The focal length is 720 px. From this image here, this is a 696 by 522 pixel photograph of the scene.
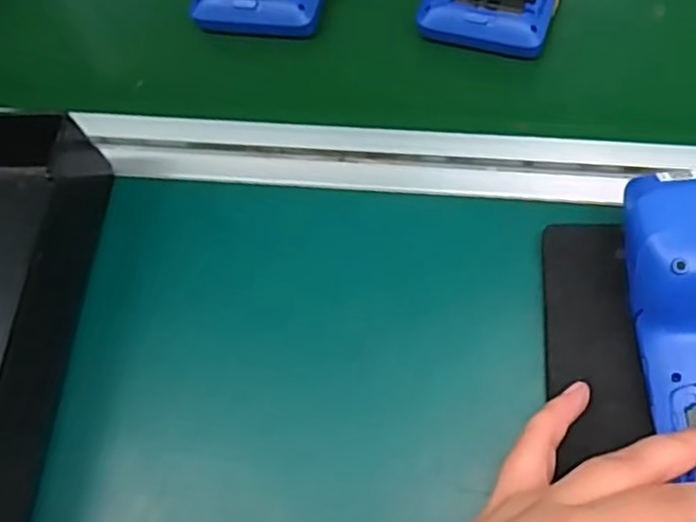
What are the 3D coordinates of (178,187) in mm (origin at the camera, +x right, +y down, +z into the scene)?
(-94, -44, 438)

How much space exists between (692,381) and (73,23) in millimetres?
891

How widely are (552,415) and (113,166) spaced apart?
282mm

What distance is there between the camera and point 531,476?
0.299 metres

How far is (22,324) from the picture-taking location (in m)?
0.361

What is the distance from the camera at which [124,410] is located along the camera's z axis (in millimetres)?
386

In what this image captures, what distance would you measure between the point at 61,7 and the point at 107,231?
0.625 meters

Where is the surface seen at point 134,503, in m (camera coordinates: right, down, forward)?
(-0.097, 0.114, 0.368)

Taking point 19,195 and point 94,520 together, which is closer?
point 94,520

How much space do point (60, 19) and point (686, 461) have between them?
0.901m

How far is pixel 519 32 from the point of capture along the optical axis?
0.417 metres

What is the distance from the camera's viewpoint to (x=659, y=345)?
31.1 centimetres

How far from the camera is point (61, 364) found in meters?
0.390

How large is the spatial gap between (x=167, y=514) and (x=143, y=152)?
21.2 cm

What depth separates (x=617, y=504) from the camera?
10.25 inches

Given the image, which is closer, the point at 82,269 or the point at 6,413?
the point at 6,413

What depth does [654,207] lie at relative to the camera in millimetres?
311

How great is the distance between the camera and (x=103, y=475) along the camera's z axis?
0.381m

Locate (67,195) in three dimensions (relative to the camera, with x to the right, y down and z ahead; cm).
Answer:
(-13.8, -3.4, 39.1)

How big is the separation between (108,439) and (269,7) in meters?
0.268
